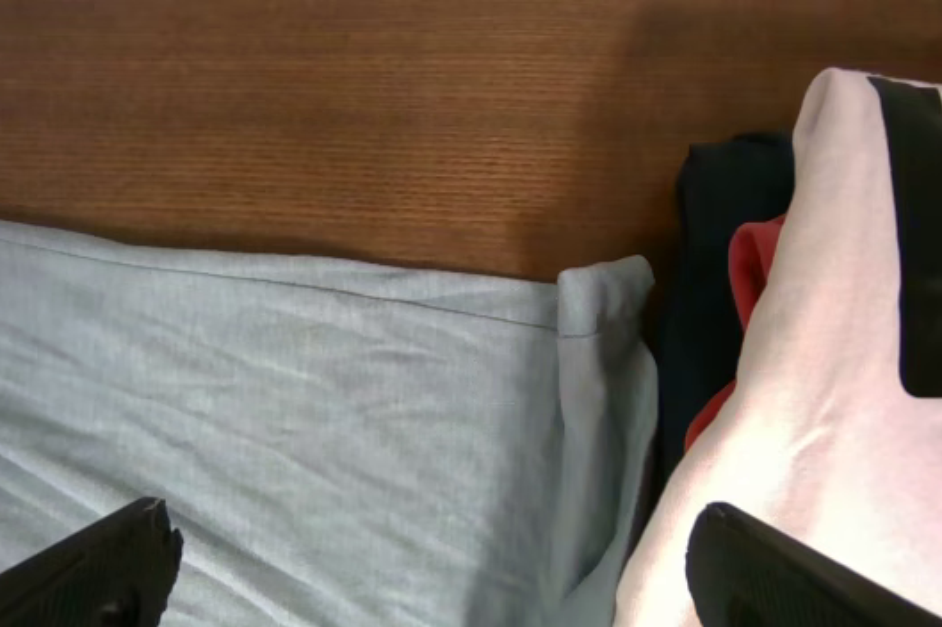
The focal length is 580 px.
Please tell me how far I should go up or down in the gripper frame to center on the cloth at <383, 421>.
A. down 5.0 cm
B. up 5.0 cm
A.
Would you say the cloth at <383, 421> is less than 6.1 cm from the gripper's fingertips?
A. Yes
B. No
B.
